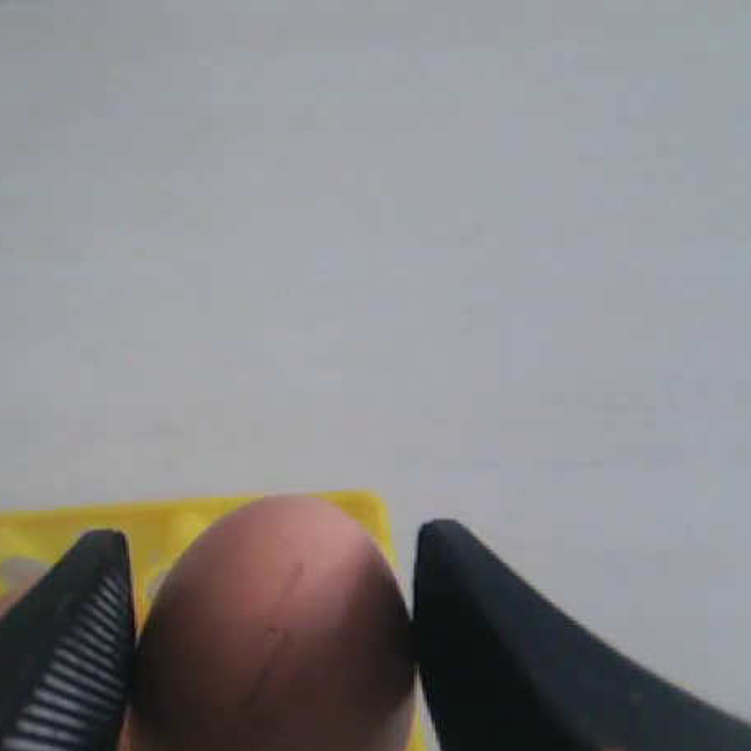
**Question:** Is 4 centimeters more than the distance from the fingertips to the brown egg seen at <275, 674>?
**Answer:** yep

